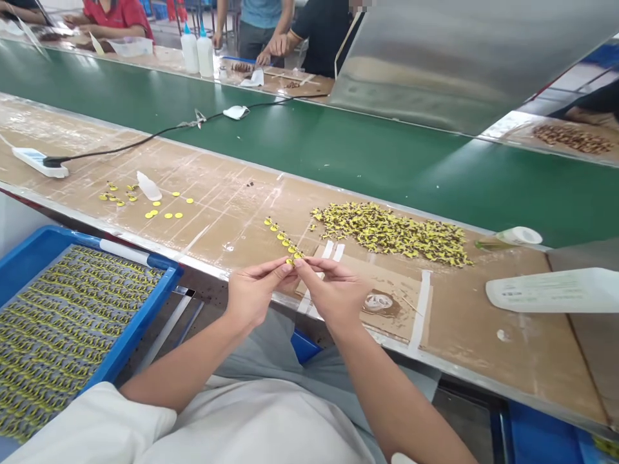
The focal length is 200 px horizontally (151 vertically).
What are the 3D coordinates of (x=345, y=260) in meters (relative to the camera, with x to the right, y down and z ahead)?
(0.071, 0.082, 0.485)

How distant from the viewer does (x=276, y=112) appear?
0.948 meters

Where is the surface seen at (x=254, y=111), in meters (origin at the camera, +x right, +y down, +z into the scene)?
(-0.264, -0.781, 0.943)

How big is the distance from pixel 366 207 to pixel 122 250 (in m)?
0.662

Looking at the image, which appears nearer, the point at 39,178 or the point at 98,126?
the point at 39,178

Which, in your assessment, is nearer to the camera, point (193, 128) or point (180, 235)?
point (180, 235)

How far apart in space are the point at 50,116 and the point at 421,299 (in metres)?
1.263

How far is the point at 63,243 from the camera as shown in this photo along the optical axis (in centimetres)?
43.3

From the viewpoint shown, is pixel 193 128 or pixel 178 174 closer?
pixel 178 174

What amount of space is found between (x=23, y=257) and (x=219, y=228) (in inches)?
22.54

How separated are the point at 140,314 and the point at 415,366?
2.045 ft

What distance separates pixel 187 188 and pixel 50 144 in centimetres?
49.7

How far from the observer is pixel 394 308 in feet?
1.492

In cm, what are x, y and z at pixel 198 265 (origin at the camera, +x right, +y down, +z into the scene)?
(-22.2, 9.1, 36.8)

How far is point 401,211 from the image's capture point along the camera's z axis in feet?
2.056

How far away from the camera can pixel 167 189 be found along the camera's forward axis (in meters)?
0.445

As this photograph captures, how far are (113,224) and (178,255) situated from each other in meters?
0.195

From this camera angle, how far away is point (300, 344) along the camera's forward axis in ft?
2.093

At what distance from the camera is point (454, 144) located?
0.985m

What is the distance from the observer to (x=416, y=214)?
635mm

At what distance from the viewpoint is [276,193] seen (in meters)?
0.542
